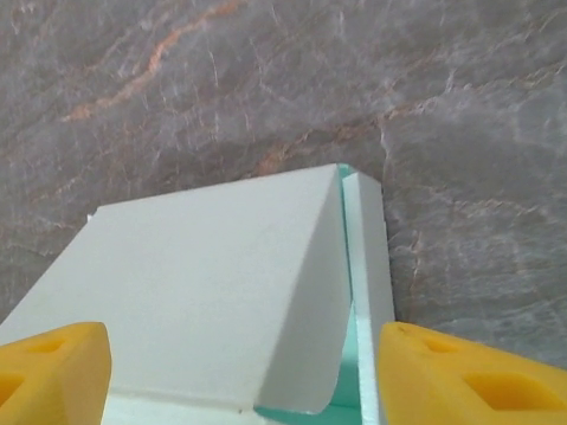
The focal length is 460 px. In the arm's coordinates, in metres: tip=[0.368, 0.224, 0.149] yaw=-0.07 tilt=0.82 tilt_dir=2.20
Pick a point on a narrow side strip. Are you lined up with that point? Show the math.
Narrow side strip: pixel (369, 303)
Spot straight below the gripper: (416, 285)
Error right in the image ≈ -0.008 m
Error up in the image ≈ -0.004 m
Image right, in the arm's axes = (cos(yaw), sin(yaw)) = (cos(-0.07), sin(-0.07)) = (0.998, -0.070)
Image up, in the arm's axes = (-sin(yaw), cos(yaw)) = (0.070, 0.998)
Move = error right × image right + error up × image up = -0.008 × (0.998, -0.070) + (-0.004) × (0.070, 0.998) = (-0.008, -0.003) m
Goal = tip + move = (0.368, 0.224) + (-0.008, -0.003) = (0.360, 0.221) m
Length of the move = √((-0.008)² + (-0.003)²) = 0.009 m
Lined up (within 0.02 m)? 0.009 < 0.02, so yes
